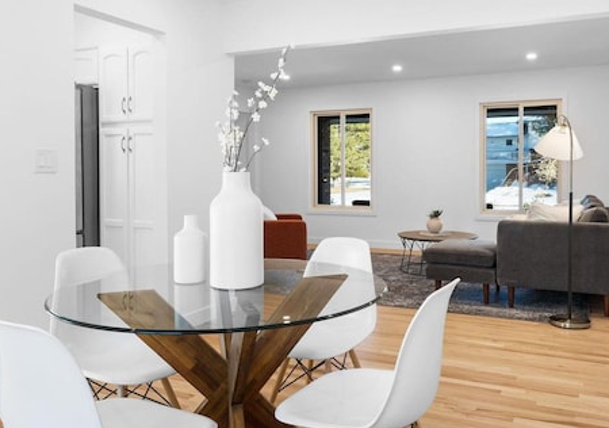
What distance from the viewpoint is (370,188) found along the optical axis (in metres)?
8.97

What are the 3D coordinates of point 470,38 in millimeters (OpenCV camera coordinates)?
(1661, -1755, 5824)

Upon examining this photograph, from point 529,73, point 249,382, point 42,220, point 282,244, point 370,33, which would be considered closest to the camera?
point 249,382

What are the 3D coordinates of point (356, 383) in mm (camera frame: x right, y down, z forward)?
(178, 576, 2013)

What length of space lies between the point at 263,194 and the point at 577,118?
4808 millimetres

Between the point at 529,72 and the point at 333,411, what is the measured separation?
277 inches

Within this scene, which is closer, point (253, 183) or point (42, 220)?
point (42, 220)

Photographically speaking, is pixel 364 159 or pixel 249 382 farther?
pixel 364 159

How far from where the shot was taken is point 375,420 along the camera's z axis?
1.61 m

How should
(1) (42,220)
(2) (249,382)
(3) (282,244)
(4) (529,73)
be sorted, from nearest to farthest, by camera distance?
(2) (249,382) → (1) (42,220) → (3) (282,244) → (4) (529,73)

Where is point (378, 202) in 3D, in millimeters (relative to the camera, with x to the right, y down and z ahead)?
(1113, -174, 8854)

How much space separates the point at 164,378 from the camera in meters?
2.35

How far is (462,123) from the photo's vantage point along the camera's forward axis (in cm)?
819

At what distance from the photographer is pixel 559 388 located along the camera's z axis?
121 inches

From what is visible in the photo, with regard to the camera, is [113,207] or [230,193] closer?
[230,193]

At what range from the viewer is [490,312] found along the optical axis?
471 cm

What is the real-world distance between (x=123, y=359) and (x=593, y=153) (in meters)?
6.94

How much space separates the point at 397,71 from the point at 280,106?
7.50 ft

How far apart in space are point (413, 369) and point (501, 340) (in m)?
2.56

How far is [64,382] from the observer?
1.39m

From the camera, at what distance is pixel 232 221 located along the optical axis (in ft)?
6.99

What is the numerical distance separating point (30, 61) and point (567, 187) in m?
6.59

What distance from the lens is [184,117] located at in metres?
4.28
